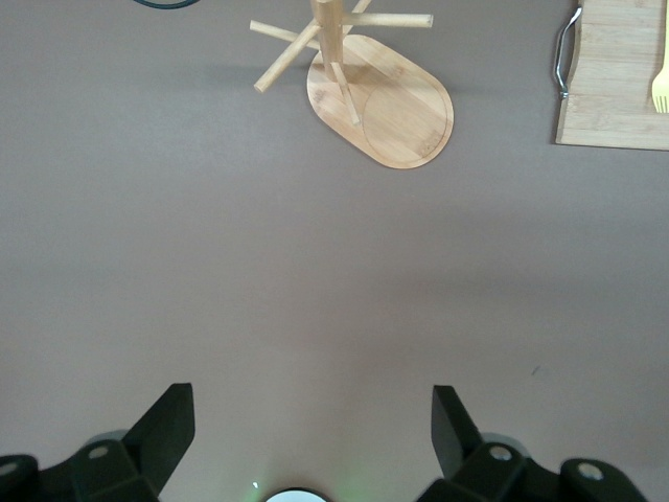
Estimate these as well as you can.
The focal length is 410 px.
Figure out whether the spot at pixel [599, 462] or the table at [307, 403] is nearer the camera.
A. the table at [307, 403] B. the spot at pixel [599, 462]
B
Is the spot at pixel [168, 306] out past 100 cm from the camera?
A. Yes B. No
B
